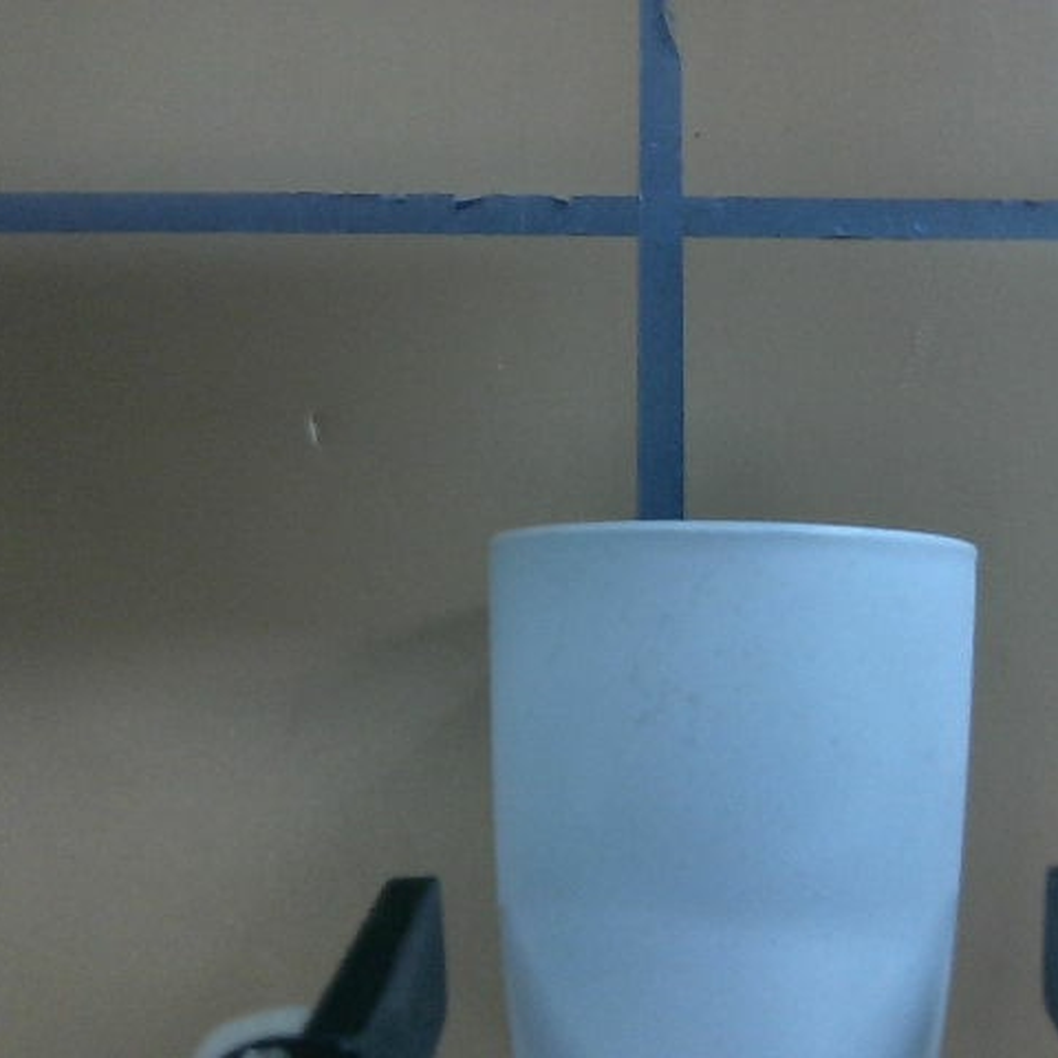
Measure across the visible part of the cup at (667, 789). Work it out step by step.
True size ≈ 6.8 cm
Edge pixels: (494, 789), (964, 789)
Size in pixels = 964 - 494 = 470 px
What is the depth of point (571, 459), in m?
0.213
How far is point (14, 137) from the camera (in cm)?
22.5
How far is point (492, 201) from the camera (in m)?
0.225
